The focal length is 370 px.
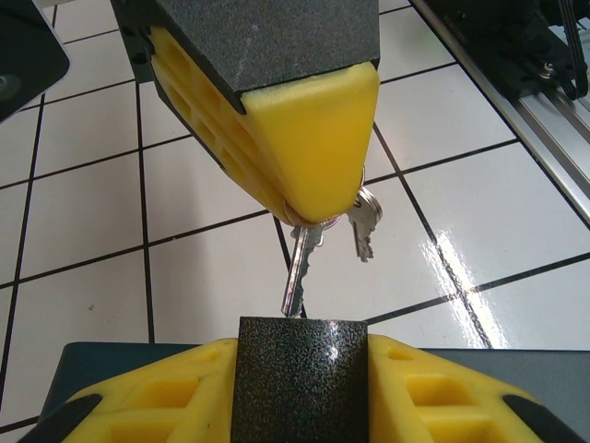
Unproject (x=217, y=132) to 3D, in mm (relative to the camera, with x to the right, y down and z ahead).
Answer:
(-21, -26, 103)

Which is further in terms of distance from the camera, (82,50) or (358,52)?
(82,50)

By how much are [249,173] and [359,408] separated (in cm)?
6.6

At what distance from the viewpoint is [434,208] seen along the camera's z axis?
26.3 cm

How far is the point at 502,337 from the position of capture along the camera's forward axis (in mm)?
215

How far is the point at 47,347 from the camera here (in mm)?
243

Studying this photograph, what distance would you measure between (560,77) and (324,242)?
0.242 metres

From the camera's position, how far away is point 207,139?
0.379 ft

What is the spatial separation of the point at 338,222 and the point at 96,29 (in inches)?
15.28

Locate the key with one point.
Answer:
(299, 267)

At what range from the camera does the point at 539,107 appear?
0.973 feet

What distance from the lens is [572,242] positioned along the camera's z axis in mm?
239

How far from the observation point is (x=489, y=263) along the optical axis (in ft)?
0.781

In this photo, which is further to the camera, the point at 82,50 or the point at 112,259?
the point at 82,50

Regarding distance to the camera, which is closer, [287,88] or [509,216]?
[287,88]

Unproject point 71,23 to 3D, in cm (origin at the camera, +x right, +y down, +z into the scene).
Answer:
(-27.1, -24.5, 44.2)

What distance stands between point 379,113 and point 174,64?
0.817 feet

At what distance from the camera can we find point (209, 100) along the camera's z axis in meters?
0.091
